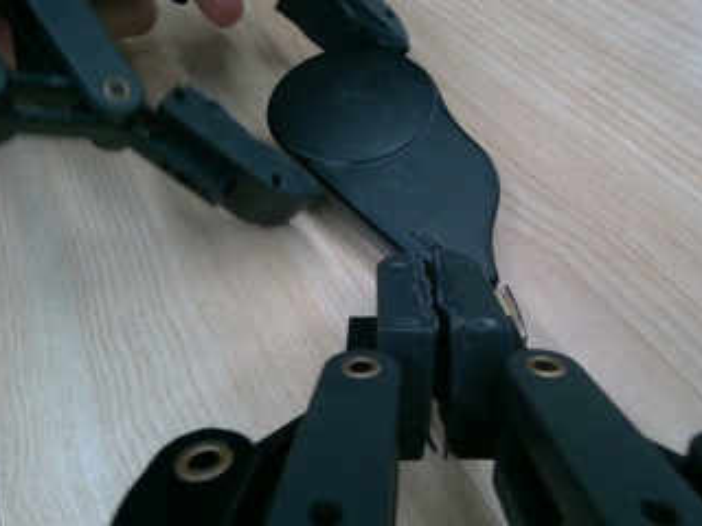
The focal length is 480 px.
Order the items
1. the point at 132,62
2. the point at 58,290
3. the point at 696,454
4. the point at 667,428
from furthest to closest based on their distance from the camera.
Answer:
the point at 132,62, the point at 58,290, the point at 667,428, the point at 696,454

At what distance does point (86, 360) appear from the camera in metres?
0.12

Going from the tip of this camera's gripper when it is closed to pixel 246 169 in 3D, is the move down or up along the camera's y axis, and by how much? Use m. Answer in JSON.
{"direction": "up", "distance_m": 0.028}

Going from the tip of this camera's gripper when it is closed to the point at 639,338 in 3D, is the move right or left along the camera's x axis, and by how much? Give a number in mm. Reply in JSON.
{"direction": "right", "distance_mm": 48}

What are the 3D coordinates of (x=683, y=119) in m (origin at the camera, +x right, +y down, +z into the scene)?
(0.098, -0.043, 0.133)

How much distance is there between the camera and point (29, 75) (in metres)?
0.09

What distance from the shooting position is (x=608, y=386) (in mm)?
98

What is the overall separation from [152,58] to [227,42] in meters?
0.03

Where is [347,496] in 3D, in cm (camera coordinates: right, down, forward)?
(0.0, 2.2, 4.5)

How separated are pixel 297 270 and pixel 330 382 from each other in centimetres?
6.7

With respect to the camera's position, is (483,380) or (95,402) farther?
(95,402)

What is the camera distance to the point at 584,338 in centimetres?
10.4

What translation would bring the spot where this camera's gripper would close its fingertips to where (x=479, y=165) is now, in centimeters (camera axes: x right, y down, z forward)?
(1.3, -2.9, -0.4)

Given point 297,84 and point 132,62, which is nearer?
point 297,84

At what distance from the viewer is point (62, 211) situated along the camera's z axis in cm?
15.0

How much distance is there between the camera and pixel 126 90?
0.334 ft

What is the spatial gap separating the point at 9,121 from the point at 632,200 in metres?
0.14

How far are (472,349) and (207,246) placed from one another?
0.09m

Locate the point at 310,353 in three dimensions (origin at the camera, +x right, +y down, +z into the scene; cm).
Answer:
(-0.9, 2.1, 11.3)

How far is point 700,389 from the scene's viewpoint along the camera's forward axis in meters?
0.09

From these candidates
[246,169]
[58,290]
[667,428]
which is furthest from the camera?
[58,290]

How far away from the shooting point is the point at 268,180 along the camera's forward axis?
0.12 metres

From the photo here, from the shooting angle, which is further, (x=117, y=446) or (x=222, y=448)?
(x=117, y=446)

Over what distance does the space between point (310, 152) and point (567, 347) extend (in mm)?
74

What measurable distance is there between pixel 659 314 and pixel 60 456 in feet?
0.45

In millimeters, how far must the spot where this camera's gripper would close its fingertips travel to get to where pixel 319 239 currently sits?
34

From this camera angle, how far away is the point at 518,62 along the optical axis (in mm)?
157
